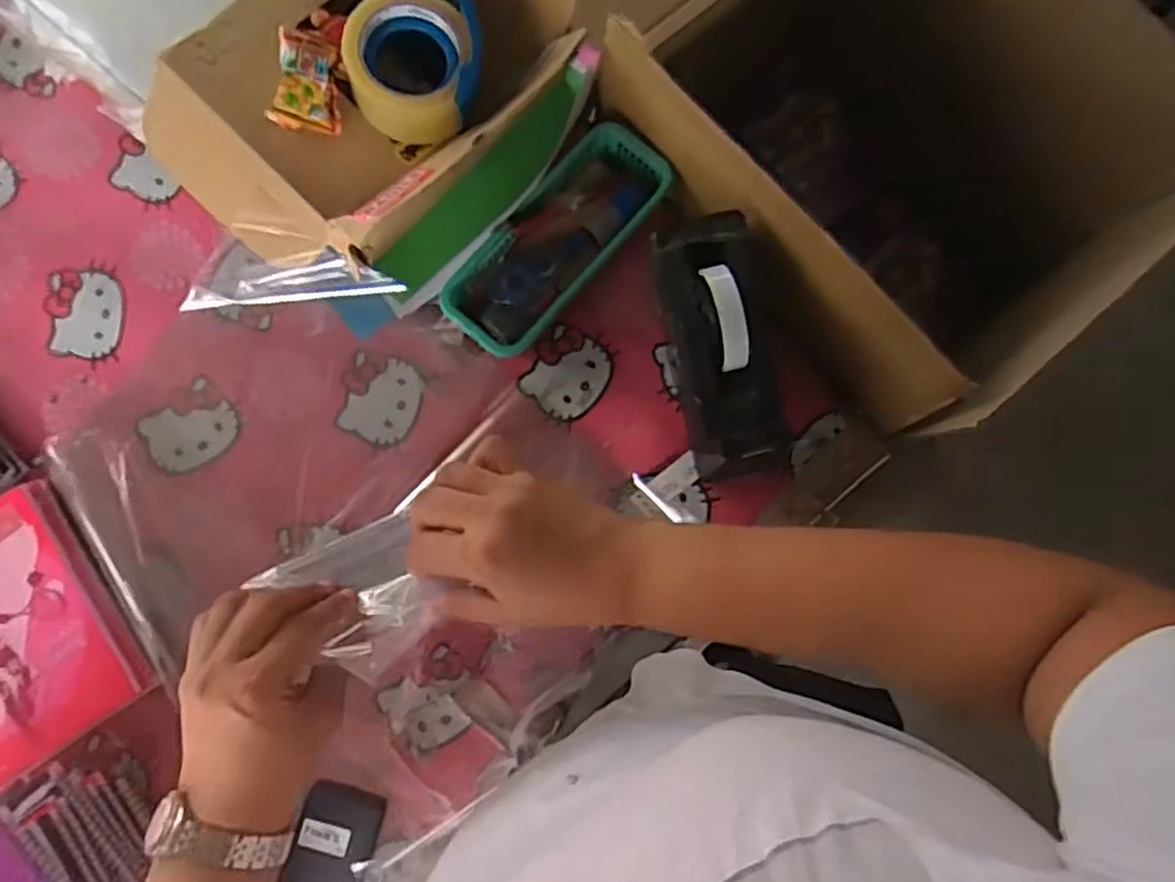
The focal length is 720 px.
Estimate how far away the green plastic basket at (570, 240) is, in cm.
64.9
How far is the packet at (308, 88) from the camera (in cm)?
58.4
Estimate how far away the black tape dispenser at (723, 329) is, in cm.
60.1
